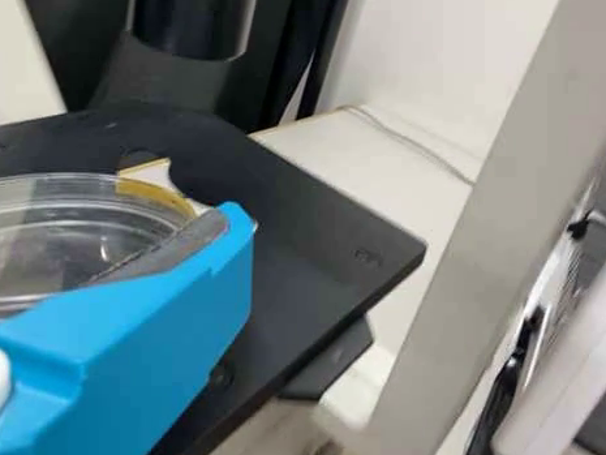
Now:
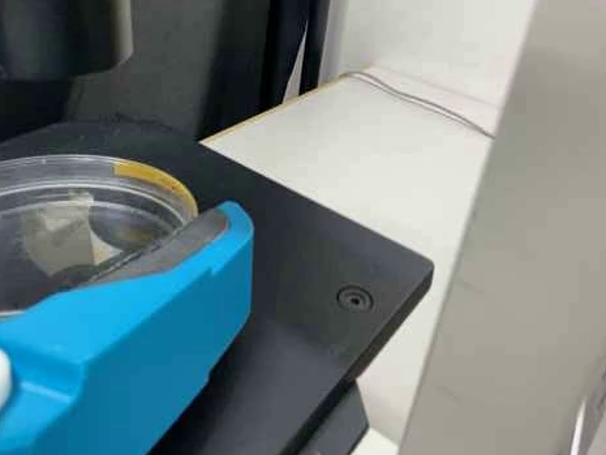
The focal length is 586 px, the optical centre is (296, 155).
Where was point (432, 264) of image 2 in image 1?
[424, 246]
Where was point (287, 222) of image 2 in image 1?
[314, 198]
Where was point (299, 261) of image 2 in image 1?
[323, 226]
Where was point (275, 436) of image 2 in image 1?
[307, 331]
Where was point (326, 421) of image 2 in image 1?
[339, 334]
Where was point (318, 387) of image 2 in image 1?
[337, 308]
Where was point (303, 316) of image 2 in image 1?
[326, 262]
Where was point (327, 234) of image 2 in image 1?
[345, 211]
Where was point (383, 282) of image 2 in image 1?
[386, 250]
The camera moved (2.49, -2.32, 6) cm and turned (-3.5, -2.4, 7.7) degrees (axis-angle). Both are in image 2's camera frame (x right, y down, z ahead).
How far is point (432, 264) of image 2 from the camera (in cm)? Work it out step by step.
In image 1: (424, 246)
Lens distortion: small
Corrected for the turn = (424, 246) rotated by (3.5, 2.4, -7.7) degrees = (458, 191)
Shift in y = 191 - 264 = -73 px
Pixels from centre = 191 - 155 = 36 px
Depth = (focal length * move down - pixels from centre * move ahead) / shift = (586 * (-2.32) - 36 * 6) / (-73) = (-1359.52 - 216) / (-73) = -1575.52 / (-73) = 21.6 cm
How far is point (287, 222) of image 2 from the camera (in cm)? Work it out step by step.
In image 1: (314, 198)
Lens distortion: small
Corrected for the turn = (314, 198) rotated by (3.5, 2.4, -7.7) degrees = (342, 158)
Shift in y = 158 - 222 = -64 px
Pixels from centre = 158 - 155 = 3 px
Depth = (focal length * move down - pixels from centre * move ahead) / shift = (586 * (-2.32) - 3 * 6) / (-64) = (-1359.52 - 18) / (-64) = -1377.52 / (-64) = 21.5 cm
